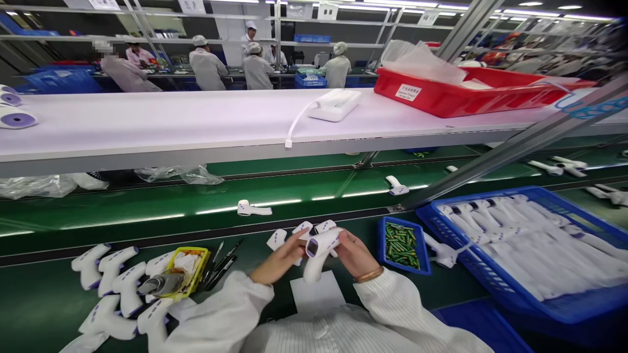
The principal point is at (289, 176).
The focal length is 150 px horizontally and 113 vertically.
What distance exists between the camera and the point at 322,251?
0.286 metres

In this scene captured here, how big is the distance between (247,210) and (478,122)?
2.343 ft

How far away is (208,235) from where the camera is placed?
576 mm

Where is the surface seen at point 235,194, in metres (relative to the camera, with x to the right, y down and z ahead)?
(-0.444, 0.197, 1.254)

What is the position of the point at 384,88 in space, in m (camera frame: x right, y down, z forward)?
(0.235, -0.292, 0.379)

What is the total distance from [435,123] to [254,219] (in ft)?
2.150

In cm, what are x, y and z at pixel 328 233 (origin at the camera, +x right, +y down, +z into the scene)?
(7.7, 14.7, 30.2)

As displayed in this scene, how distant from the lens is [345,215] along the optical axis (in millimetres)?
658

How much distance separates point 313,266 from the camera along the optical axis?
296mm

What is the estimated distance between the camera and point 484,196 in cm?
70.9

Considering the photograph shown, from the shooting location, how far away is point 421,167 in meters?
1.204

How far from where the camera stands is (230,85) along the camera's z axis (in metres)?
3.775

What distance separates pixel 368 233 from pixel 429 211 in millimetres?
265

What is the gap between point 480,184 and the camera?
4.915 ft

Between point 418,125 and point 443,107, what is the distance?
0.082 m

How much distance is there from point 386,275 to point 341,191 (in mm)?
983

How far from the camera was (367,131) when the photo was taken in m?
0.258
